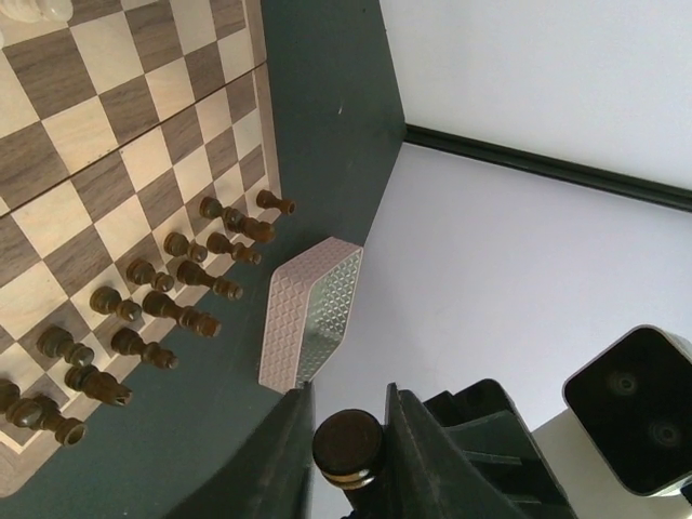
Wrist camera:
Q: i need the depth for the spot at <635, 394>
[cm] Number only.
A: 14.3
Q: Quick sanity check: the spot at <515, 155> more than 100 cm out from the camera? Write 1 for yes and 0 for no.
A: 0
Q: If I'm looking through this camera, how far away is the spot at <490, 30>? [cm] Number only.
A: 54.9
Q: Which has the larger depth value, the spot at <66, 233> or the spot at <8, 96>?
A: spot at <66, 233>
